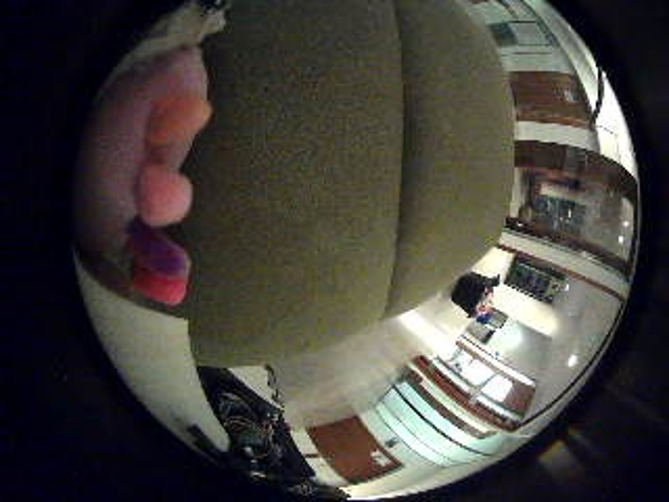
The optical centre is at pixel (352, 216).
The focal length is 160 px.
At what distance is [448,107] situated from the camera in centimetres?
13.6

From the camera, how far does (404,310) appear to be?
0.637ft

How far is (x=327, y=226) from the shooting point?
4.08 inches

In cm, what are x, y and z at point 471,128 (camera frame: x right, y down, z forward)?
(16.4, -11.8, 16.8)

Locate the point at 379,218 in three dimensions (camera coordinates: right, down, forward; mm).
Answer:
(20, 4, 123)

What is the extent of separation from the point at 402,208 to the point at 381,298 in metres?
0.097

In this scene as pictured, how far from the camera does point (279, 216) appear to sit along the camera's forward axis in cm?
8.7

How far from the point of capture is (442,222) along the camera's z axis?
0.562ft

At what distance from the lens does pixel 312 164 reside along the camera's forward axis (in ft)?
0.293

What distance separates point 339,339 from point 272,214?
0.506 feet

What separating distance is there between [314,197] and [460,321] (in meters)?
3.251

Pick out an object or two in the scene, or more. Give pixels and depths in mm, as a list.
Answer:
- olive-green cushion [314,178]: 92 mm

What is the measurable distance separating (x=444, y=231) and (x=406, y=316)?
1.182 meters

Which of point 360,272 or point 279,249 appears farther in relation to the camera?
point 360,272

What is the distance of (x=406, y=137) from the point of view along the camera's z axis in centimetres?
12.0

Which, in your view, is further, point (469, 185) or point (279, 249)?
point (469, 185)

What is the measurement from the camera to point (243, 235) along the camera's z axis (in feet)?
0.259

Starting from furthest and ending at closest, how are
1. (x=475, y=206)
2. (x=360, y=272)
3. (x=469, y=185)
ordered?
(x=475, y=206) → (x=469, y=185) → (x=360, y=272)
